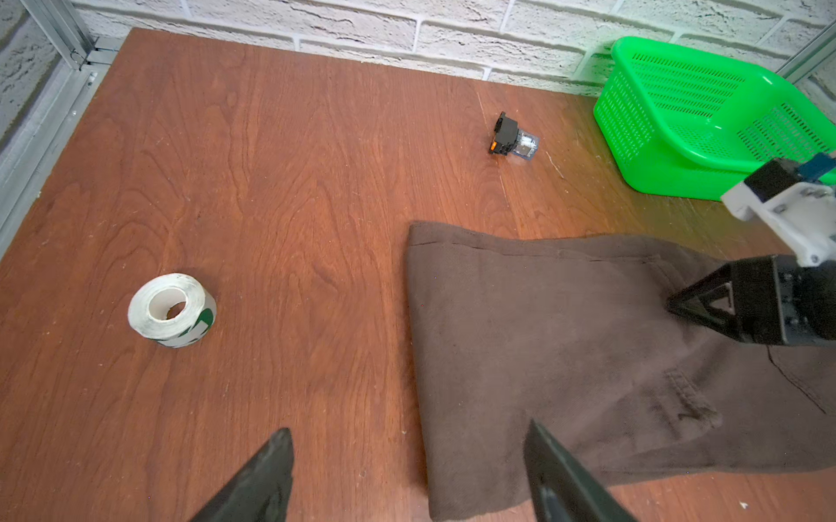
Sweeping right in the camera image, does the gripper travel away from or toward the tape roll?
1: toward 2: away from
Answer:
2
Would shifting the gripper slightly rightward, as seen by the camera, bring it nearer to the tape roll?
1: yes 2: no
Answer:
2
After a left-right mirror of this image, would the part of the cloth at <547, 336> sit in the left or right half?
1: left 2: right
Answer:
1
